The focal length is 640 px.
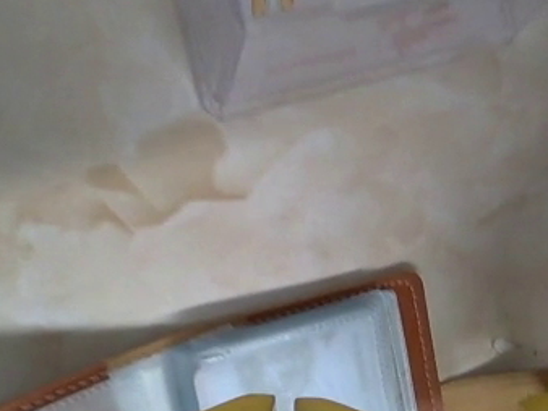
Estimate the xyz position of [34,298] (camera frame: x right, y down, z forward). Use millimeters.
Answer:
(-65, 25, 173)

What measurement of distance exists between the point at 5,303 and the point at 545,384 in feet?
0.58

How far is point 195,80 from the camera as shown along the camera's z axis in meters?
0.18

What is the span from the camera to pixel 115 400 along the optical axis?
0.547ft

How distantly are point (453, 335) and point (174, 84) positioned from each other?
0.400 ft

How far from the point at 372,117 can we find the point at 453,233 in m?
0.05

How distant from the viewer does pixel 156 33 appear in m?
0.18

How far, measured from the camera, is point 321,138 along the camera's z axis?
19.4cm

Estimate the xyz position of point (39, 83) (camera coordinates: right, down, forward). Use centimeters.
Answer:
(-6.2, -3.3, 16.9)

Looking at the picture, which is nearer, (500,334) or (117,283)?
(117,283)

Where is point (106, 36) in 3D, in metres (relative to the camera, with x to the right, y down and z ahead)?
(-0.046, -0.046, 0.173)

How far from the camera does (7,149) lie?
168 millimetres

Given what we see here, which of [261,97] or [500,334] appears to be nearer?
[261,97]

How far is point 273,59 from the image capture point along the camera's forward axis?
0.17 metres

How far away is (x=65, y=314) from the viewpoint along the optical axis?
0.577 feet

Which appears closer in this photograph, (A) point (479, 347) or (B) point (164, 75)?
(B) point (164, 75)

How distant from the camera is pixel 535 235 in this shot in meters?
0.22

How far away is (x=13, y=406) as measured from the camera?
0.16 metres

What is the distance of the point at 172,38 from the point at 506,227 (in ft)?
0.41

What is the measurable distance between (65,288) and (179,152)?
49mm
